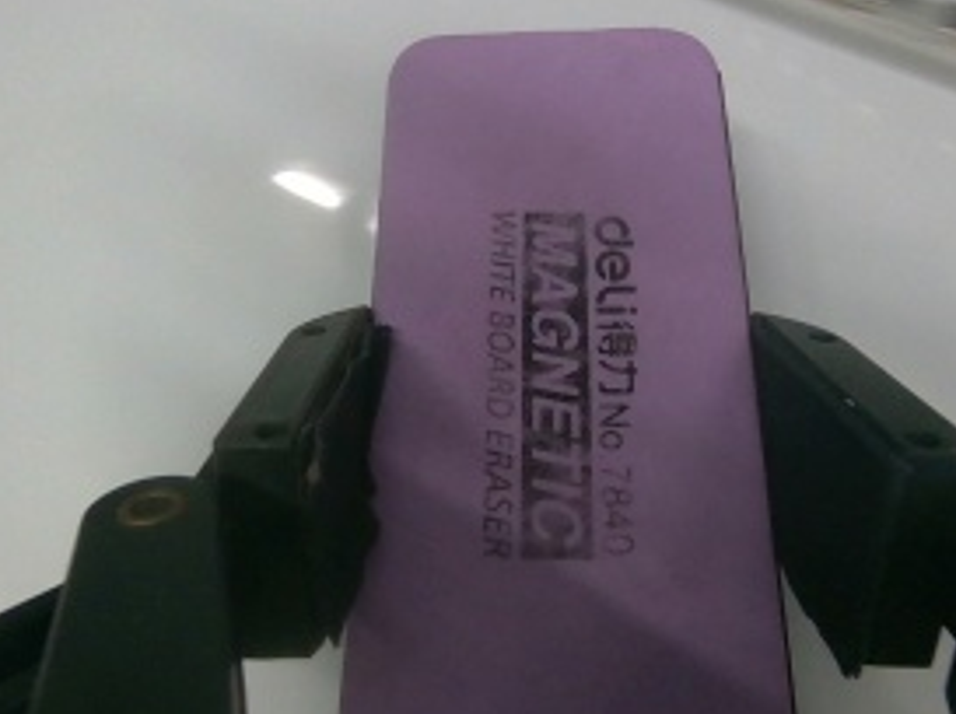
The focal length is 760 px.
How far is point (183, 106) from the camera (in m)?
0.152
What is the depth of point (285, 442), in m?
0.066
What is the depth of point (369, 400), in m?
0.085
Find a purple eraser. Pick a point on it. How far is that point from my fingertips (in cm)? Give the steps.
Where the fingertips would meet: at (542, 376), depth ≈ 11.2 cm
Purple eraser: at (569, 617), depth ≈ 7.9 cm
Ahead = object depth - fingertip depth = 7.9 - 11.2 = -3.3 cm
Right of the fingertips ≈ 0.0 cm
Down from the fingertips ≈ 2.3 cm
Distance = √(ahead² + right² + down²) = √((-3.3)² + 0.0² + 2.3²) = 4.0 cm
